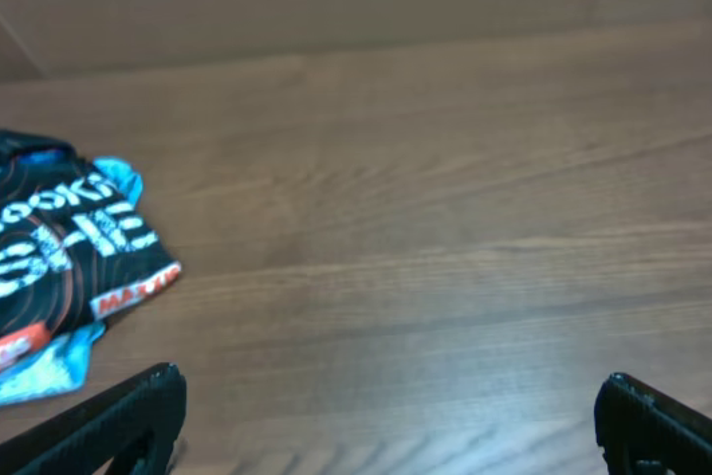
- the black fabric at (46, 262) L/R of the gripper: left
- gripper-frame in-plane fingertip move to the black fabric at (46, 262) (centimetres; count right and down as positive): (-27.5, 9.7)
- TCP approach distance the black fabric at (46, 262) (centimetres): 22.4
